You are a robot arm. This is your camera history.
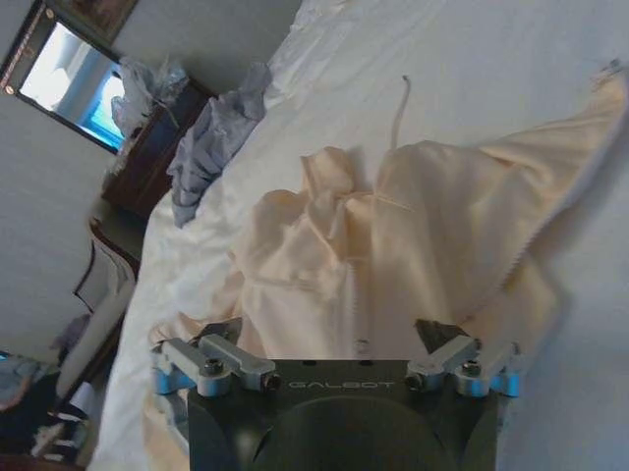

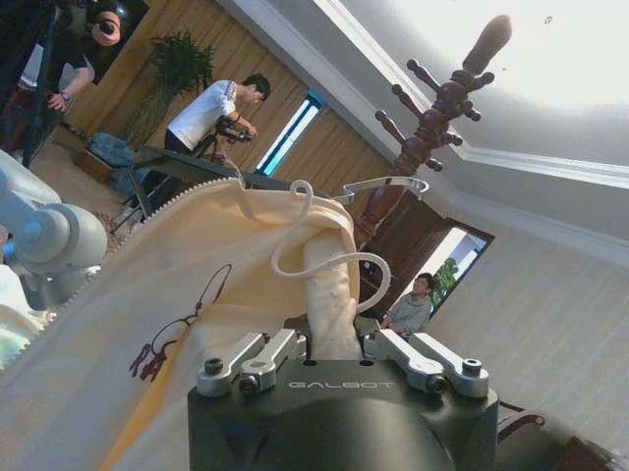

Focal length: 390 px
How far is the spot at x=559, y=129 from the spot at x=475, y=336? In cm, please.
227.1 cm.
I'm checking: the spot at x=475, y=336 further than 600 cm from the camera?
No.
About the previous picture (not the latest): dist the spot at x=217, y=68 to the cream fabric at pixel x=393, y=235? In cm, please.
341.7 cm.
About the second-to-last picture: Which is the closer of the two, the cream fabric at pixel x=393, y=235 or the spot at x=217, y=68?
The cream fabric at pixel x=393, y=235.
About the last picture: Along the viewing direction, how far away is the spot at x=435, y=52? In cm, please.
298.1 cm.
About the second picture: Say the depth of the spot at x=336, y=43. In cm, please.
372.5 cm.
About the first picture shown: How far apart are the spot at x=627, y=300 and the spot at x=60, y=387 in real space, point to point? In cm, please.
407.3 cm.
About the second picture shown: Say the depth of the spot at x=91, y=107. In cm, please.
437.4 cm.
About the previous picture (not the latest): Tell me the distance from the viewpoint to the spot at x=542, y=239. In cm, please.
23.8 cm.
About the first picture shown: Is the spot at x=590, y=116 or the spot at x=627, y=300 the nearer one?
The spot at x=627, y=300.
